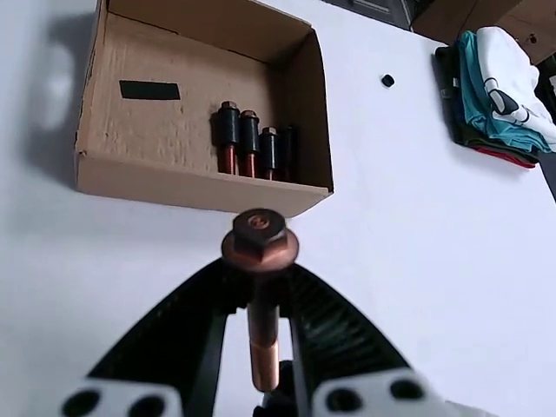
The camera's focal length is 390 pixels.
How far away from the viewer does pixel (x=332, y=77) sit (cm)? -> 49.8 cm, roughly.
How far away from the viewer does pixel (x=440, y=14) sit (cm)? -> 208.2 cm, roughly.
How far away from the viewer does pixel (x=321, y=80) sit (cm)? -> 38.8 cm, roughly.
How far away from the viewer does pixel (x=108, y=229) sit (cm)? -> 30.0 cm, roughly.
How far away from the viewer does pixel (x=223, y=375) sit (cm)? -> 29.7 cm, roughly.
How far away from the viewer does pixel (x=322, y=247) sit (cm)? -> 38.5 cm, roughly.
